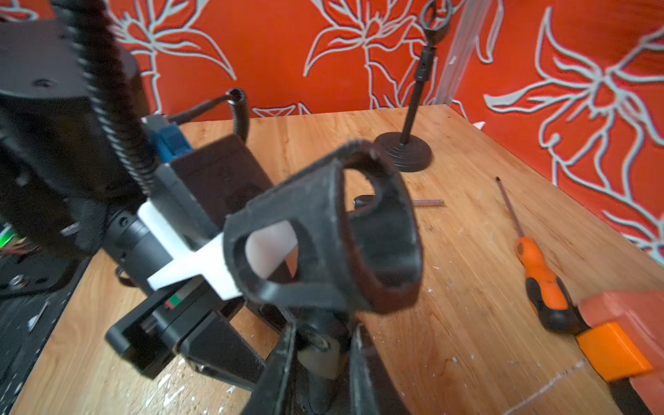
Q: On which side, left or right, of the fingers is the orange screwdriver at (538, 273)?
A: right
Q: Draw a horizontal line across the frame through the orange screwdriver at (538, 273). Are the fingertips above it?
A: no
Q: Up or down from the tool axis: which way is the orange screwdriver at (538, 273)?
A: down
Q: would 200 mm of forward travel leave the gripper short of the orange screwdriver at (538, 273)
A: no
